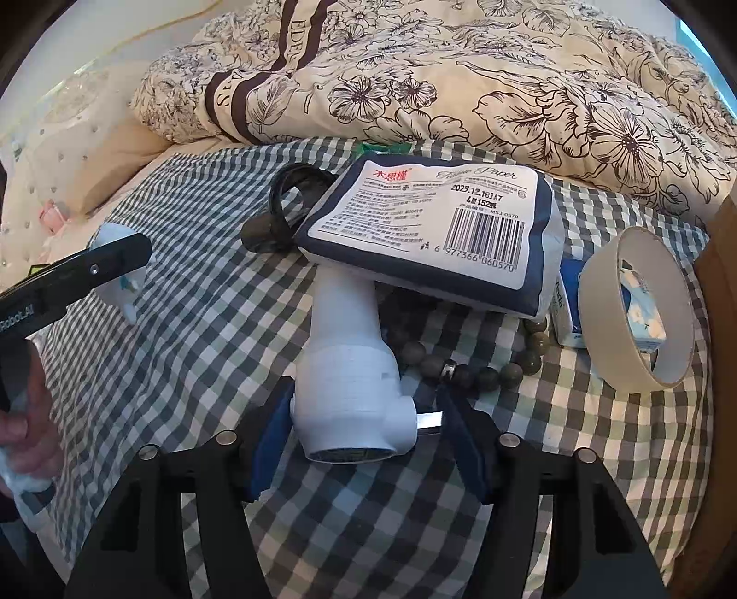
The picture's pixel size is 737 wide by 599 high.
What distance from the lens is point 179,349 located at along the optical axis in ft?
0.520

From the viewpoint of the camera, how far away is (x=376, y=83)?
23.2cm

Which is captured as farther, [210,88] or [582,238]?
[210,88]

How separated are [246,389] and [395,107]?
0.881 feet

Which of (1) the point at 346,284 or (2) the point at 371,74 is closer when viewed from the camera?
(1) the point at 346,284

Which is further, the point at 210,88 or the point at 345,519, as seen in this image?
the point at 210,88

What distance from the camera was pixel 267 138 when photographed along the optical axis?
0.317 metres

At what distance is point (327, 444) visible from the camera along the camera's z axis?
8.8 centimetres

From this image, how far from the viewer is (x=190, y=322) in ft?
0.565

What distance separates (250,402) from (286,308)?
61 millimetres

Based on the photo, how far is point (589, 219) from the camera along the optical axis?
16.5 cm

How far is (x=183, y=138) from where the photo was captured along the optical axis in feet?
1.653

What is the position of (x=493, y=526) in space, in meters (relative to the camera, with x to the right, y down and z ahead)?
(0.028, 0.049, 0.046)

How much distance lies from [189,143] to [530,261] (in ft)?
2.594

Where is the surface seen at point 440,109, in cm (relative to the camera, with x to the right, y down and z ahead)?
(6.6, -18.4, 20.9)

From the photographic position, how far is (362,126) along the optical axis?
9.70 inches

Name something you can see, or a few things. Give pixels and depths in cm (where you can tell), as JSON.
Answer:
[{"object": "bead bracelet", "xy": [465, 368]}, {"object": "black strap", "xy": [281, 207]}, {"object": "tissue pack", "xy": [433, 235], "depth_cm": 11.0}]
